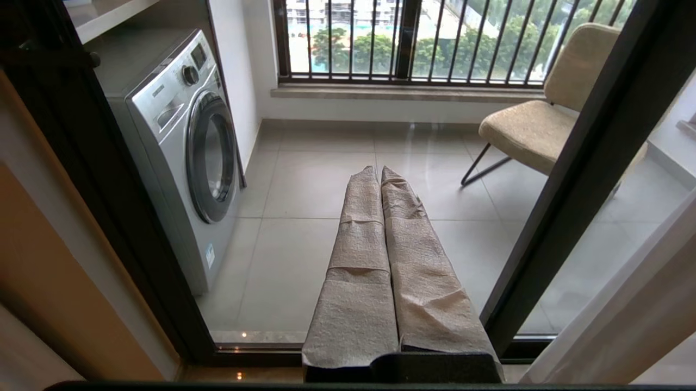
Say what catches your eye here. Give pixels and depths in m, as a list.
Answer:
- post (587, 179): 0.676 m

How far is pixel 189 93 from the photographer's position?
104.9cm

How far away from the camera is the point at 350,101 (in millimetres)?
2041

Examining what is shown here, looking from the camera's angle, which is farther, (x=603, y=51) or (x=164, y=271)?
(x=603, y=51)

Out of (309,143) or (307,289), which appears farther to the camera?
(309,143)

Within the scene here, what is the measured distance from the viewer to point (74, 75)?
1.705 feet

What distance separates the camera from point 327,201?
5.573ft

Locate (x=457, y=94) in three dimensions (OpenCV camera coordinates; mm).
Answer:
(623, -647, 2022)

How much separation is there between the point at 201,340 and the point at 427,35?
1828 millimetres

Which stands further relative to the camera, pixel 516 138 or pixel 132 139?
pixel 516 138

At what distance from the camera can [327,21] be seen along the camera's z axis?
188.1cm

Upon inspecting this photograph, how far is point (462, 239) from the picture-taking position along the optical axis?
1.576m

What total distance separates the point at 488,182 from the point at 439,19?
2.997 ft

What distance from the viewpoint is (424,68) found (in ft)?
6.733

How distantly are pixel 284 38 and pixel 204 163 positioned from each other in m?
1.126

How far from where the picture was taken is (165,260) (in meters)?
0.814

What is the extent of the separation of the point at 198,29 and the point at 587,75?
165.4 cm

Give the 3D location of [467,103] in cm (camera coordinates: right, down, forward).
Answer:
(69.3, -60.0, 205.4)
